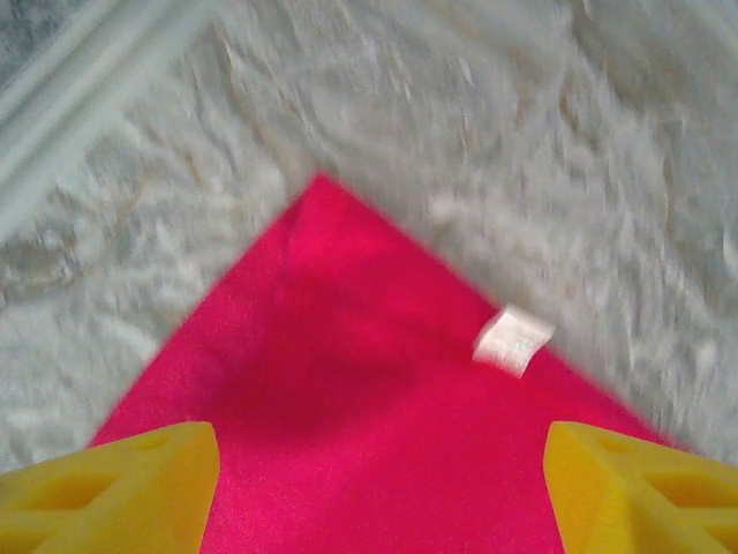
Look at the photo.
1. Tell me: the spot at pixel x=76, y=417 or the spot at pixel x=602, y=32, which is nearer the camera?
the spot at pixel x=76, y=417
2. The spot at pixel x=625, y=80 and the tag at pixel x=512, y=342: distance?
~19.0 cm
3. Distance, the spot at pixel x=382, y=80 to the spot at pixel x=642, y=221?
~18.6 cm
4. i need the depth for the tag at pixel x=512, y=342
~22.3 cm
5. Can you tell me which is farther away, the spot at pixel x=642, y=221 or the spot at pixel x=227, y=299?
the spot at pixel x=642, y=221
6. If you stretched a string from the spot at pixel x=602, y=32 straight to the spot at pixel x=227, y=299, how long would it be?
~27.7 cm
7. What's the camera's distance to the spot at pixel x=382, y=80?
~25.5 cm
